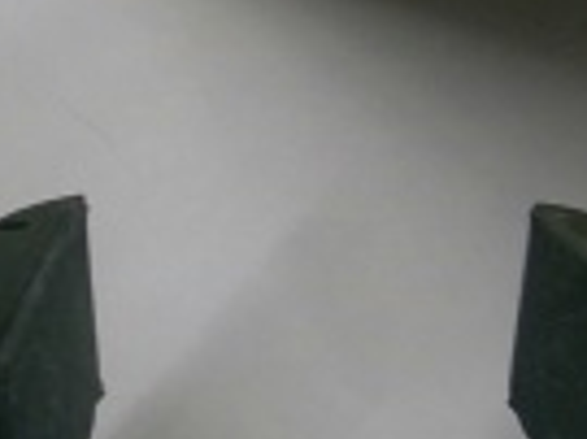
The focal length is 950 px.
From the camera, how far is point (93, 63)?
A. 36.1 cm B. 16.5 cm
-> B
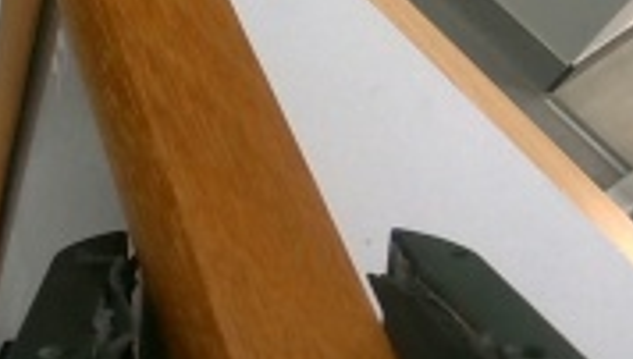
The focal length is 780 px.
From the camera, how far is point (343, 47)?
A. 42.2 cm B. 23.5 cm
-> A
